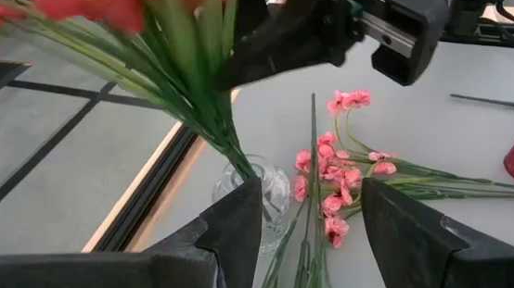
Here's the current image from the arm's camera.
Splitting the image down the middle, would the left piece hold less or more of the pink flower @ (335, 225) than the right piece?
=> less
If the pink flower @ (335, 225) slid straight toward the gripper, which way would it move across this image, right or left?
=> left
